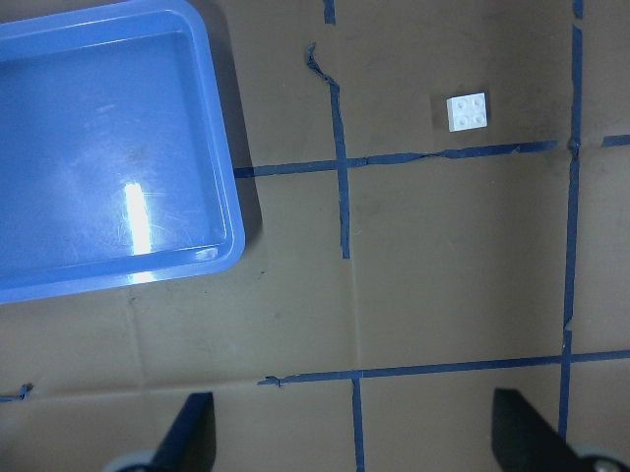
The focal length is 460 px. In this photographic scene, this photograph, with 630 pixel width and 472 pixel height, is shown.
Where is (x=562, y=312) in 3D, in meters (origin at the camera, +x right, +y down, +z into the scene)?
(0.271, 0.084, 0.504)

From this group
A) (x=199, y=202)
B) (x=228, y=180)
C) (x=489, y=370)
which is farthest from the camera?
(x=489, y=370)

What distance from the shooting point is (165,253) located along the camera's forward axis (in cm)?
49.4

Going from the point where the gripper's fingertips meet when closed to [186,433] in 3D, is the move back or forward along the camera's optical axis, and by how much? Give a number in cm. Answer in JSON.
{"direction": "back", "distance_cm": 4.1}

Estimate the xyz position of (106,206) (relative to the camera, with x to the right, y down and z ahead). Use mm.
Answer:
(-223, -32, 485)

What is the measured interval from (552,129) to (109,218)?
0.468m

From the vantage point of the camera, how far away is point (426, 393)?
1.733ft

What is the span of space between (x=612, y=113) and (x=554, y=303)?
0.205m

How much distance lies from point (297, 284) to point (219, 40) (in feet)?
0.857

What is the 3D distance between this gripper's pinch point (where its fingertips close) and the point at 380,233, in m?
0.337

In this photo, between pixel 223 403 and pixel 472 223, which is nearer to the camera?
pixel 472 223

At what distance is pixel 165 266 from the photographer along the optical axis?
18.55 inches

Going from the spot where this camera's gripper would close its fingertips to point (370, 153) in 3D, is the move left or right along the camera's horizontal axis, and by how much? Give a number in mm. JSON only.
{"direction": "right", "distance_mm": 43}

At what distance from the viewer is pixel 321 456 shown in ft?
1.799

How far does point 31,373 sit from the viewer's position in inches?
20.88

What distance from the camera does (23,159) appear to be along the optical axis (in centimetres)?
47.5

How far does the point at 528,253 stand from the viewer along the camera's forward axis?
0.490m

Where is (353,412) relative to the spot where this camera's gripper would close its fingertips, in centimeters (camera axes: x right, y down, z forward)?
(3.1, 14.9, 37.4)

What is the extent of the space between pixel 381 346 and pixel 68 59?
0.443 m

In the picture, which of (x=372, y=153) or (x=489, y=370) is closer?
(x=372, y=153)

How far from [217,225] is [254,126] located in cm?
11.2

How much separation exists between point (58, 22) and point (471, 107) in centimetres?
39.1

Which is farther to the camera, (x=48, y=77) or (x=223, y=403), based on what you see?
(x=223, y=403)

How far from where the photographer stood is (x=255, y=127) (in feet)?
1.526

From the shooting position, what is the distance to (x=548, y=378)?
0.522m

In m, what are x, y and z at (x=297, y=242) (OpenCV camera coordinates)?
(-0.021, 0.007, 0.490)

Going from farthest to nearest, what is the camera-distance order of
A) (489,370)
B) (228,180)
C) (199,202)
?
(489,370) → (199,202) → (228,180)
